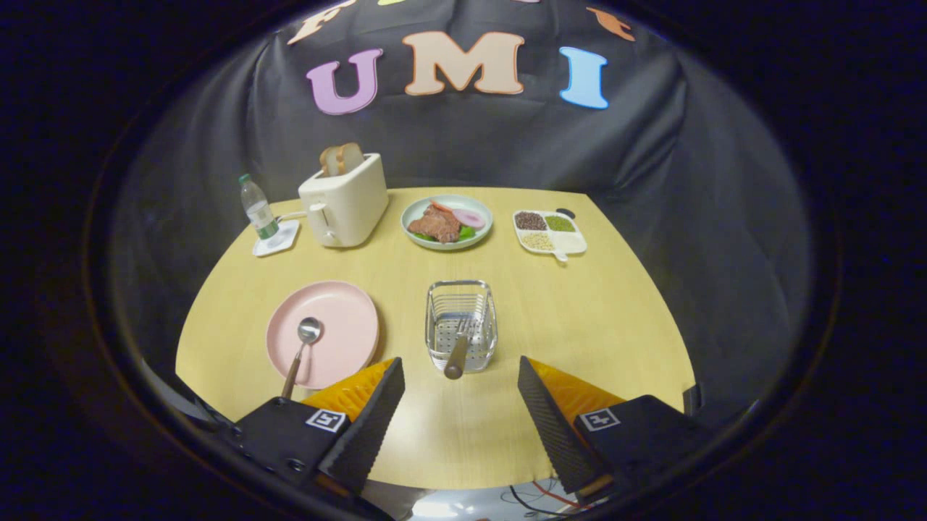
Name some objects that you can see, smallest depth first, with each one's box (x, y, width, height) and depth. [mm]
metal spoon: [281, 317, 41, 82]; 309 mm
pink plate: [267, 281, 112, 108]; 309 mm
bread slice: [319, 146, 20, 31]; 387 mm
white toaster: [298, 153, 90, 94]; 394 mm
bread slice: [337, 143, 27, 31]; 409 mm
brown meat: [408, 206, 53, 37]; 468 mm
white divided tray: [513, 210, 74, 52]; 482 mm
white coaster: [253, 220, 47, 37]; 495 mm

